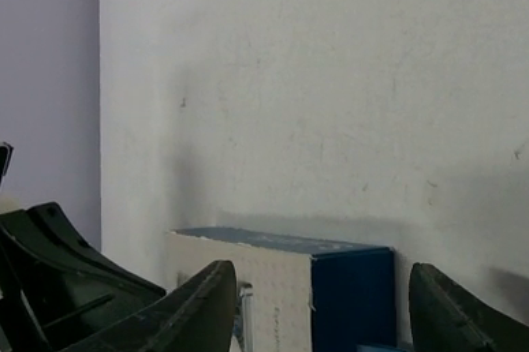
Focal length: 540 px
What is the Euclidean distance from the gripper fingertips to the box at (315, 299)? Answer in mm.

Distance is 29 millimeters.

